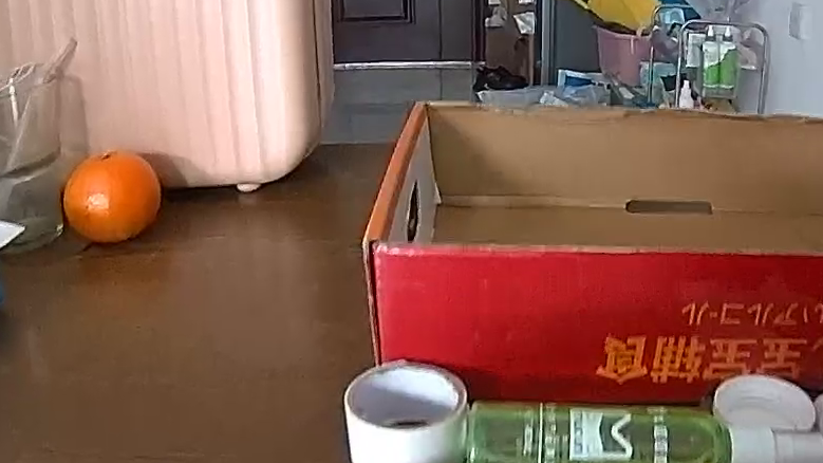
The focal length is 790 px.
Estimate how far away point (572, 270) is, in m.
0.285
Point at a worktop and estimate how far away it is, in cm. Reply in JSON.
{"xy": [174, 395], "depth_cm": 32.6}
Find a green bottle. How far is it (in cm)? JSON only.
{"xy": [594, 451], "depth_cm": 24.9}
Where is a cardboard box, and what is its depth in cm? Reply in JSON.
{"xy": [725, 312], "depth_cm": 29.2}
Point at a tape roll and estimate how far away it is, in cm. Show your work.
Position in the image: (404, 434)
Edge pixels: (345, 424), (466, 424)
Size in the image = 466 - 345 = 121 px
Real size ~ 4.2 cm
Distance = focal length * real size / size in the image = 790 * 4.2 / 121 = 27.4 cm
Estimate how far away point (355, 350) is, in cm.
36.0
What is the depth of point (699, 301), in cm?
29.0
